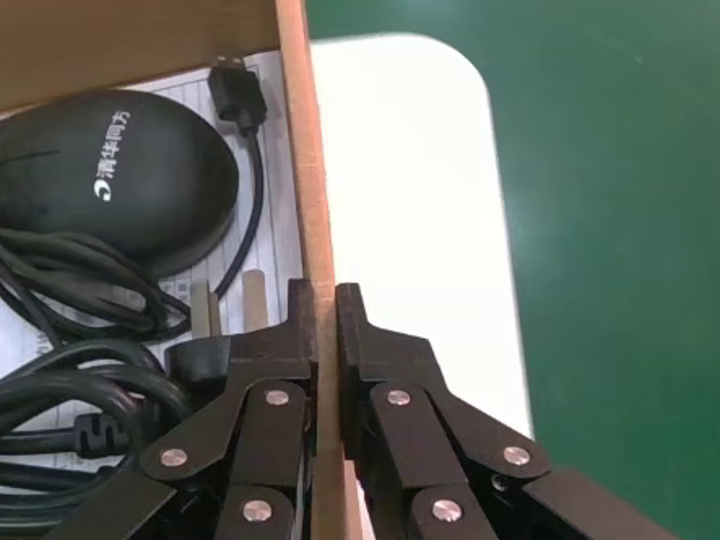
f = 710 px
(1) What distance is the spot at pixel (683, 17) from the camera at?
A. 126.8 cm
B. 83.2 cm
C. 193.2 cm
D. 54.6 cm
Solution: A.
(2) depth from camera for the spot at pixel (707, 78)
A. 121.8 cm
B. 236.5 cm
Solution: A.
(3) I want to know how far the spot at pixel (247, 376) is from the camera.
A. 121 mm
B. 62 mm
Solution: A.
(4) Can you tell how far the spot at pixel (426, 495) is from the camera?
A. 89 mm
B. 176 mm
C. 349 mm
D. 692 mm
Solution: A.
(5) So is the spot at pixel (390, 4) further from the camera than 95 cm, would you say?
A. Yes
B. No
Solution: A.
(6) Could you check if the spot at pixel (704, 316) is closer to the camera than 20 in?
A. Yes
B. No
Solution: B.
